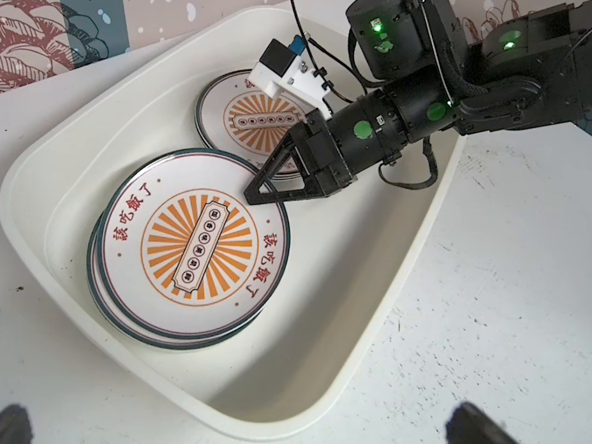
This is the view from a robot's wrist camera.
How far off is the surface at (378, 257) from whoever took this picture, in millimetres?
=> 486 millimetres.
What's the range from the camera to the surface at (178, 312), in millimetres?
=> 383 millimetres.
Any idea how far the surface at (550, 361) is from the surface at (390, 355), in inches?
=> 6.6 inches.
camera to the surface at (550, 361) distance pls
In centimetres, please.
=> 48.6 centimetres.
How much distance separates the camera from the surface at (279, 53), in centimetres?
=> 39.7 centimetres.
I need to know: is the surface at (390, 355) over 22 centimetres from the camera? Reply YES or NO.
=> YES.
